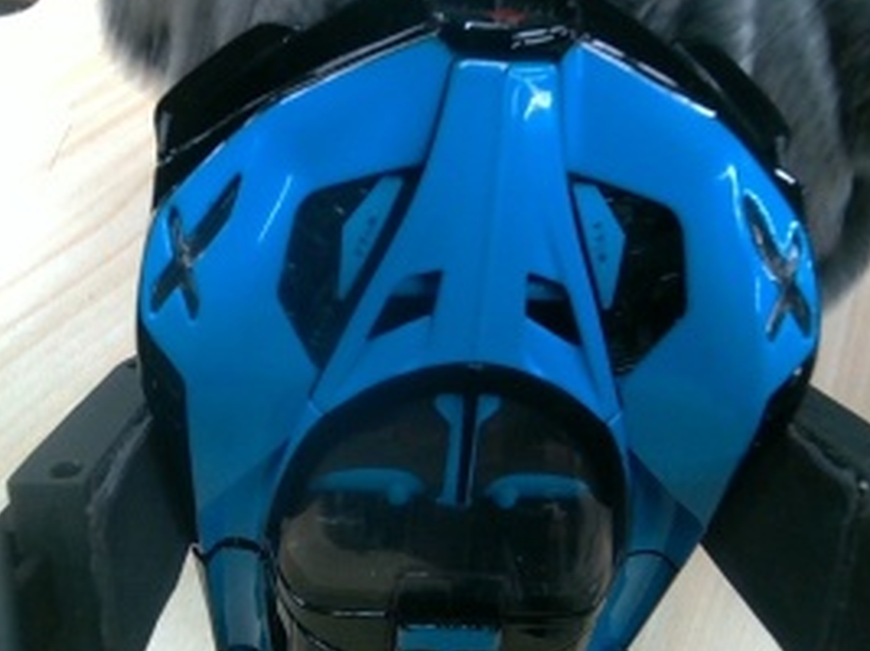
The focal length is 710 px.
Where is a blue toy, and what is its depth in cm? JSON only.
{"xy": [480, 301], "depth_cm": 6.2}
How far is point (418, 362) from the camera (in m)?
0.064
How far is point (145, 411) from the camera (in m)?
0.079
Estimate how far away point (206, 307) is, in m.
0.066
